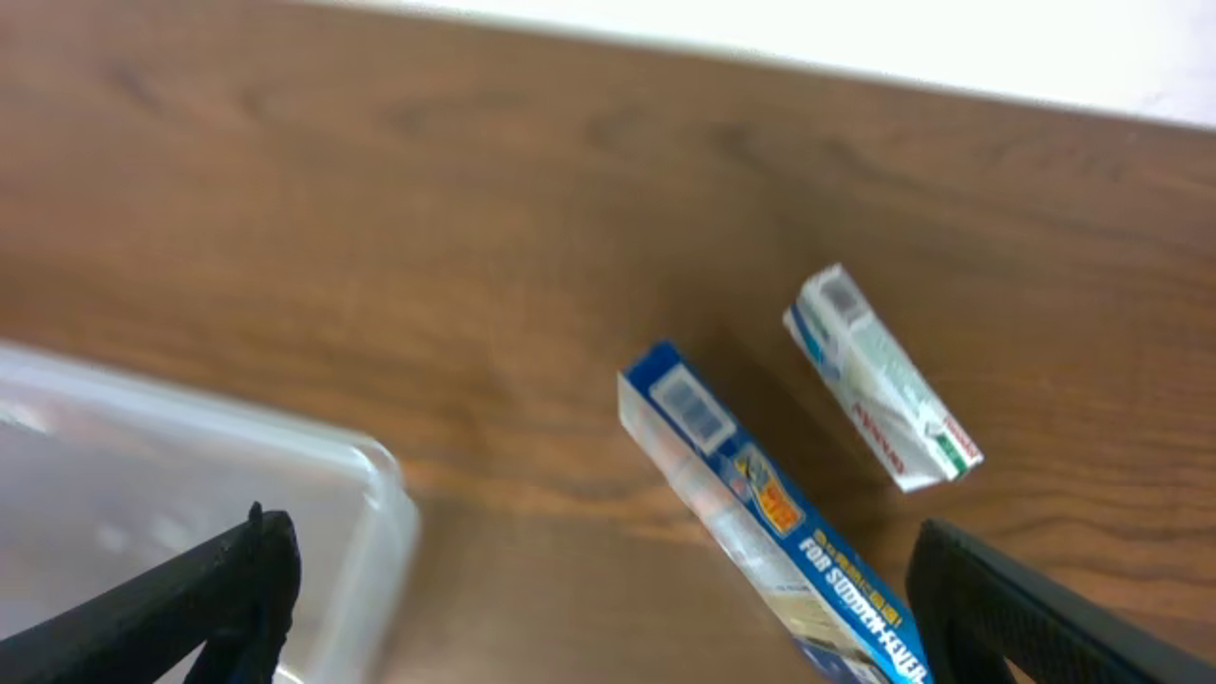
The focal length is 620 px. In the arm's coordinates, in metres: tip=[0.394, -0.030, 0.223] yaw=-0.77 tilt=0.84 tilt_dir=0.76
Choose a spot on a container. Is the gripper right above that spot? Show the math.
Container: at (141, 462)
Going straight down, the gripper lands at: (581, 593)
Error right in the image ≈ -0.237 m
Error up in the image ≈ 0.062 m
Image right, in the arm's axes = (cos(yaw), sin(yaw)) = (cos(-0.77), sin(-0.77)) = (0.718, -0.696)
Image up, in the arm's axes = (-sin(yaw), cos(yaw)) = (0.696, 0.718)
Move = error right × image right + error up × image up = -0.237 × (0.718, -0.696) + 0.062 × (0.696, 0.718) = (-0.127, 0.209) m
New position = tip + move = (0.394, -0.030) + (-0.127, 0.209) = (0.267, 0.179) m
Length of the move = √((-0.127)² + 0.209²) = 0.245 m
Lined up (within 0.02 m)? 0.245 ≥ 0.02, so no
